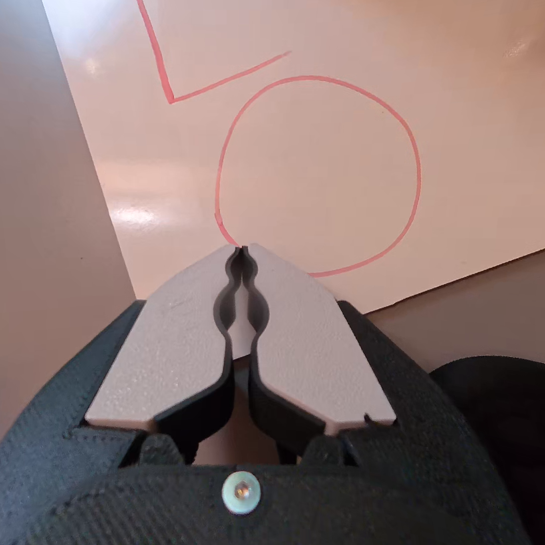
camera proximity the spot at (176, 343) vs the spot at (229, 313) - The spot at (176, 343)
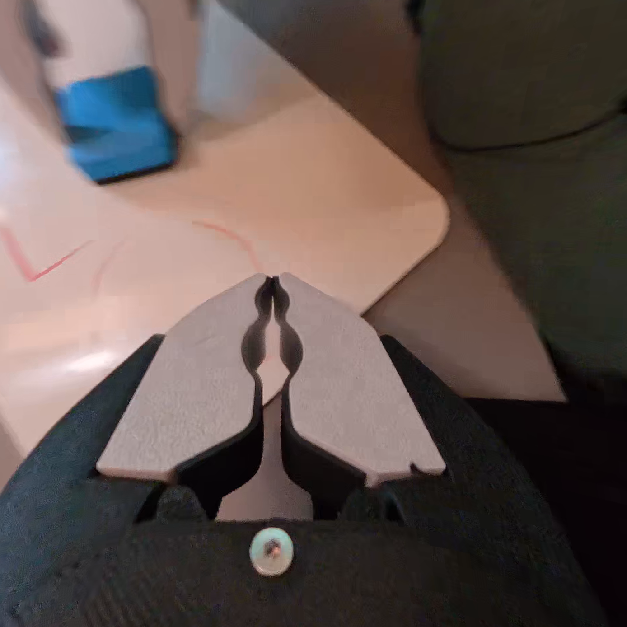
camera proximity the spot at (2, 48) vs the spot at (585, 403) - The spot at (2, 48)
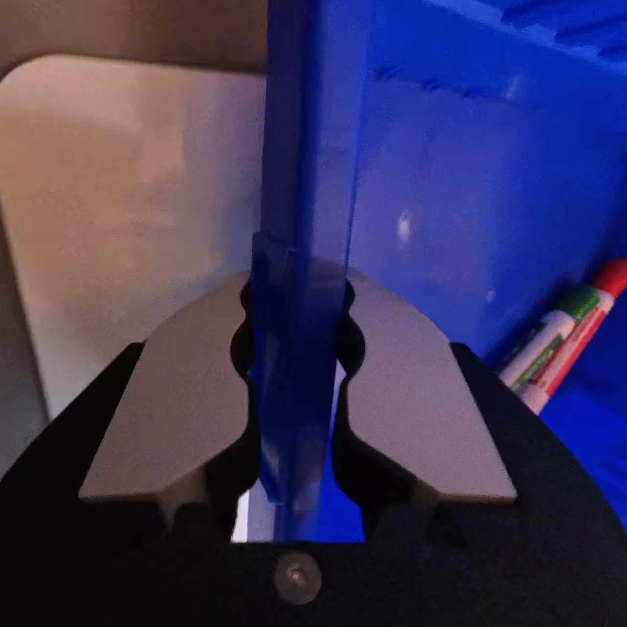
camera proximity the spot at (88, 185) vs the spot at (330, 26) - The spot at (330, 26)
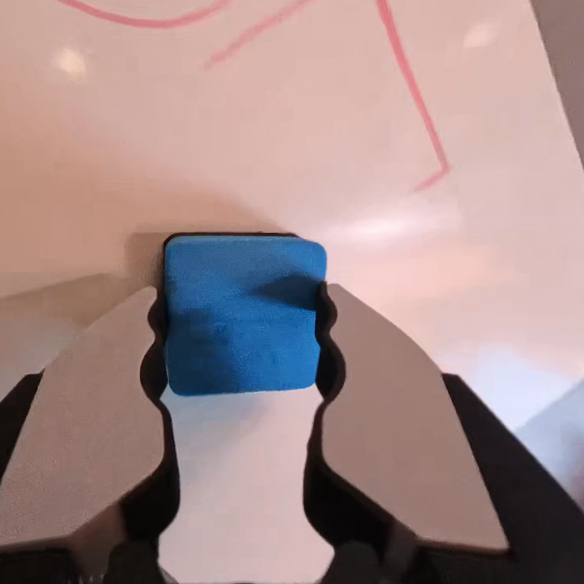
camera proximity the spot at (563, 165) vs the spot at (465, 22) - The spot at (465, 22)
